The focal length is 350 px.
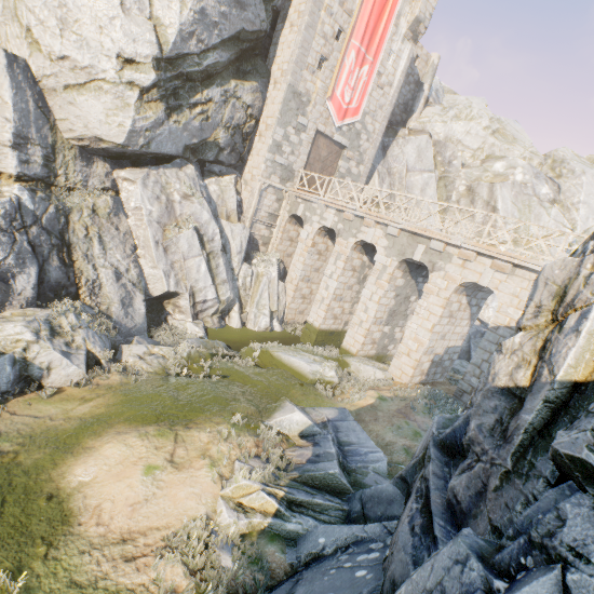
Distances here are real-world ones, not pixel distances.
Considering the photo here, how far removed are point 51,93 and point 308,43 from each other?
13363mm

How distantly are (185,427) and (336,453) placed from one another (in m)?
4.15

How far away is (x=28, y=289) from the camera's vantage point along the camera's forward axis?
11.8m

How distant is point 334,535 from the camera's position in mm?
6955

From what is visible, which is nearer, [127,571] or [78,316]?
[127,571]

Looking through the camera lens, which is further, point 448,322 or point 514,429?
point 448,322

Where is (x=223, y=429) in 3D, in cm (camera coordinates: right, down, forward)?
(-192, 344, 884)

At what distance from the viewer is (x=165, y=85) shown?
631 inches

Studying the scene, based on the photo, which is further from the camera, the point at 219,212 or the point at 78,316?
the point at 219,212

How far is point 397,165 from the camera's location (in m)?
29.2

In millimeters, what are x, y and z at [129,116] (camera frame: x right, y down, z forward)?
(-7313, -7839, 15034)

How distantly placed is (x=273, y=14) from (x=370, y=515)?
81.9 ft

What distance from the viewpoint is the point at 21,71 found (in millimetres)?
13593

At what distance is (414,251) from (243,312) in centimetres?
1013

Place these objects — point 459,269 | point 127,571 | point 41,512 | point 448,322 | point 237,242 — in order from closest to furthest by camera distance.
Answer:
point 127,571
point 41,512
point 459,269
point 448,322
point 237,242

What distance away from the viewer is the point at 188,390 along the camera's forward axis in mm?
10984

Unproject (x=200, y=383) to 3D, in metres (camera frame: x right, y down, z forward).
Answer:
(-3.26, 2.93, 11.48)

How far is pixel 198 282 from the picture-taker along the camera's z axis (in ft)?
58.5

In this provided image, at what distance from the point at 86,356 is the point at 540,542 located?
12.7 meters

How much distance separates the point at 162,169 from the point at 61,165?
442 centimetres

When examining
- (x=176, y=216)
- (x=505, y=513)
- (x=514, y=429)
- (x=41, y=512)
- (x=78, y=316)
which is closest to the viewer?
(x=505, y=513)

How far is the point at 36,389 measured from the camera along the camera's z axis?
33.6 ft

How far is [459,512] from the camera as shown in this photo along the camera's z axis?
4.72 metres
